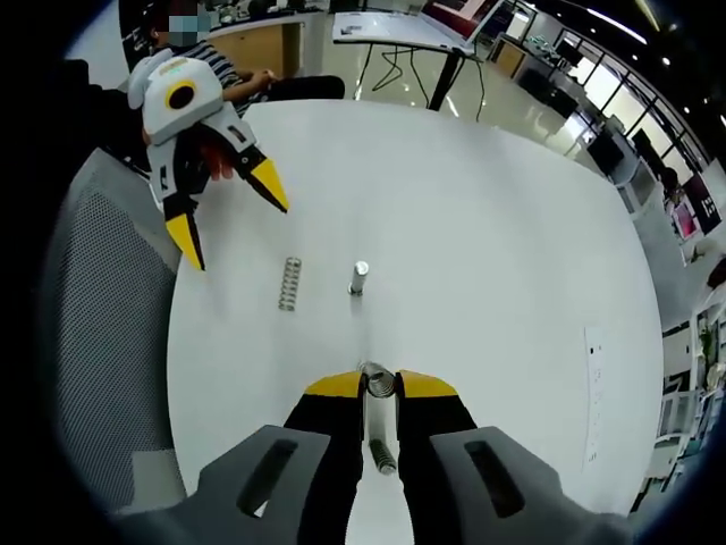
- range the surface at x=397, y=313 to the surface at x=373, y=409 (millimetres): 98
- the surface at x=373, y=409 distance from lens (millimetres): 196
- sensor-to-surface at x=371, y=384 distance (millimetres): 120
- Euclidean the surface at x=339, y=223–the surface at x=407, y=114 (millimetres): 283
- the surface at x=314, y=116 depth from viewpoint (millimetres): 348
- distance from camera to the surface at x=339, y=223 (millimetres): 270
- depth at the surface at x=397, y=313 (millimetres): 237
